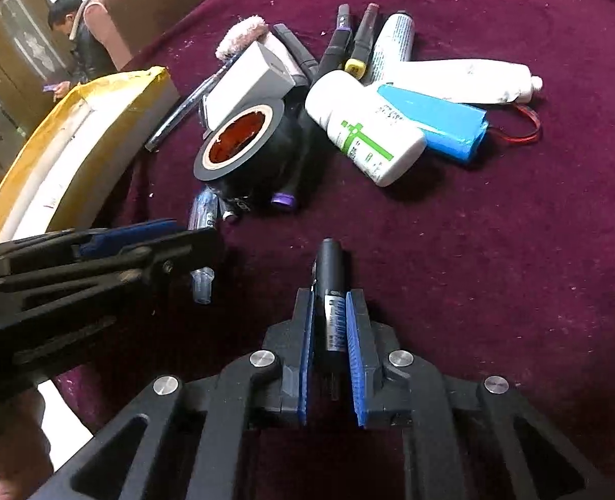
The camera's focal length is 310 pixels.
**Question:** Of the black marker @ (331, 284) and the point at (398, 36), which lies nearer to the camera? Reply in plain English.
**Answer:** I'd say the black marker @ (331, 284).

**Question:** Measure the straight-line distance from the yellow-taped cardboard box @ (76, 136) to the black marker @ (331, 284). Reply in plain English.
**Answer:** Somewhere around 371 millimetres.

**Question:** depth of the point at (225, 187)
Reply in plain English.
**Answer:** 145 millimetres, roughly.

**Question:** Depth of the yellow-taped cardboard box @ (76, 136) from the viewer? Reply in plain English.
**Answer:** That's 291 millimetres.

